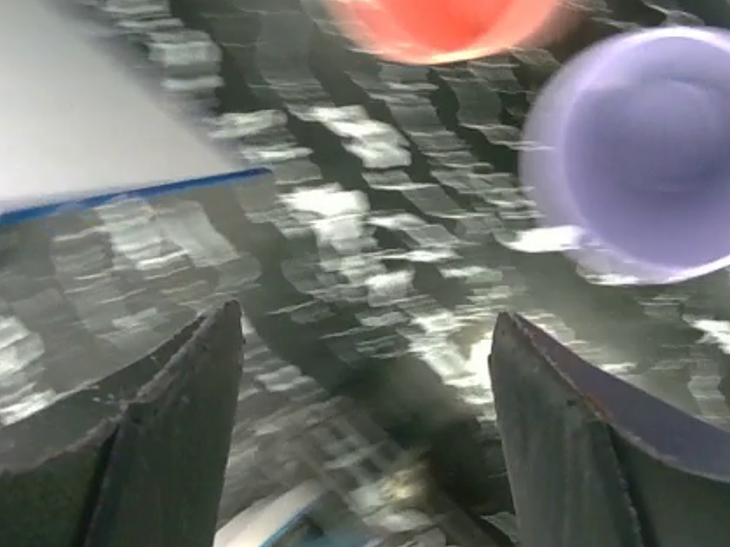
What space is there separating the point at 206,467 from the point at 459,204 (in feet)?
0.97

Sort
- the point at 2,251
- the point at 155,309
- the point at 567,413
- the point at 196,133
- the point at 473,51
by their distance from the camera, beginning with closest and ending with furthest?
the point at 567,413
the point at 473,51
the point at 196,133
the point at 155,309
the point at 2,251

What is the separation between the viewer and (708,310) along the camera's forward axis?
0.35 meters

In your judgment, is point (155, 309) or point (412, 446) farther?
point (155, 309)

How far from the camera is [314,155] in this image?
0.42 m

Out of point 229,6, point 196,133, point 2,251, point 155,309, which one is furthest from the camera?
point 2,251

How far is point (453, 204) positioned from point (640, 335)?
0.411ft

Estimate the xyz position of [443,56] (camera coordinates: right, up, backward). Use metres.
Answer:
(0.029, 0.081, -0.250)

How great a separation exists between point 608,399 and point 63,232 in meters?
0.51

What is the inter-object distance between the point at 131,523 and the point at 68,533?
1.8 cm

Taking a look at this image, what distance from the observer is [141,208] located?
49.1 centimetres

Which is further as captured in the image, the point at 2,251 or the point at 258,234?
the point at 2,251

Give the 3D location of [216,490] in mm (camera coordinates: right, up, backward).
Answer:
(-27, -40, -128)

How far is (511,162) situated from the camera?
377 mm

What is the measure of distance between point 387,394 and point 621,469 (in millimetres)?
376

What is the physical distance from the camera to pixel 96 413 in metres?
0.09

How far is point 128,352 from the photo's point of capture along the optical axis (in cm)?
53.1

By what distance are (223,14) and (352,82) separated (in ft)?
0.33

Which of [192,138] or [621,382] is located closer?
[621,382]

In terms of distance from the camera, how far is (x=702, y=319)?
1.172ft

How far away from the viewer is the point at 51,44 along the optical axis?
42.0 centimetres

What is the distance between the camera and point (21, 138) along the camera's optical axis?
32.9cm

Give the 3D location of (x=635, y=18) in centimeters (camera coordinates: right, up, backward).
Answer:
(13.6, 12.8, -33.4)
